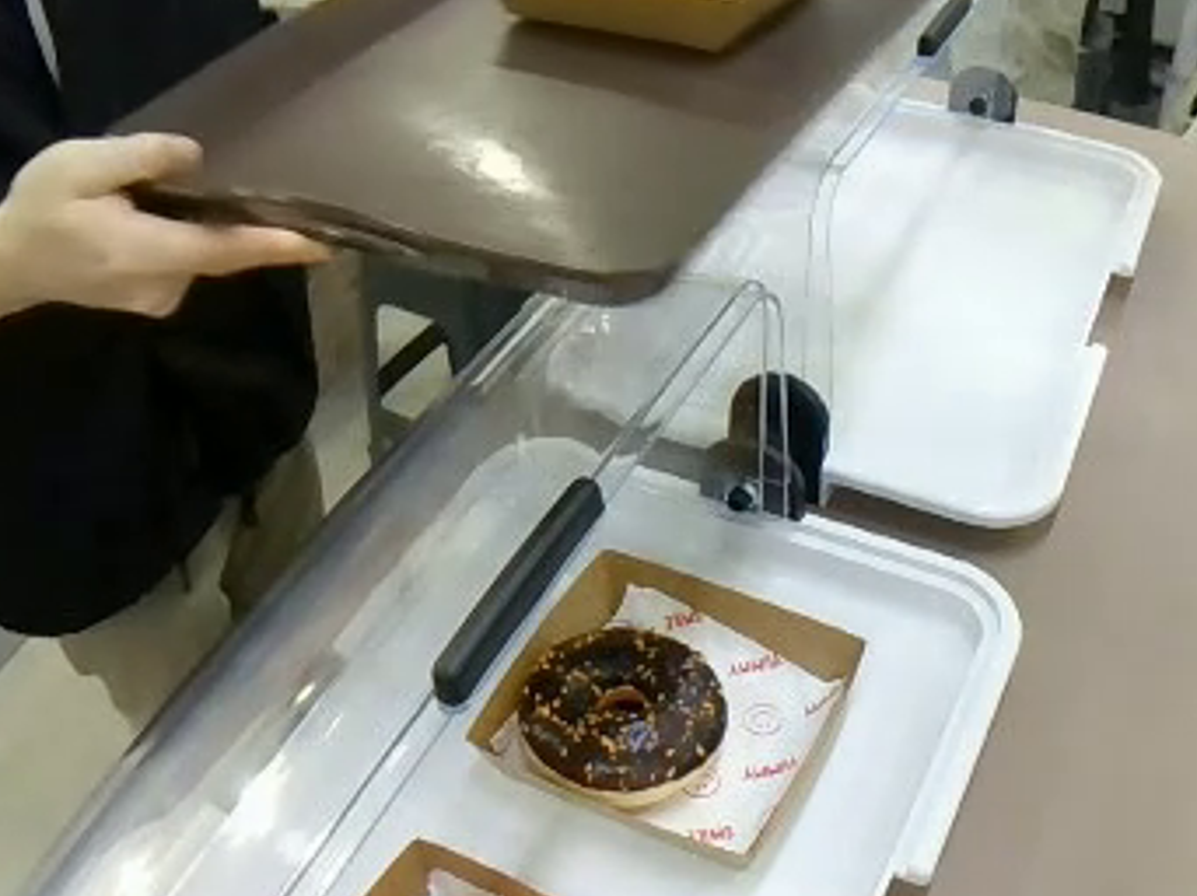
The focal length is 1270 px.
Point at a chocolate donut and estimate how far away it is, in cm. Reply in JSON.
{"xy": [628, 719], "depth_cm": 55.9}
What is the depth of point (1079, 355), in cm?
76.4
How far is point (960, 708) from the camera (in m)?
0.574
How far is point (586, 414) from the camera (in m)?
0.489
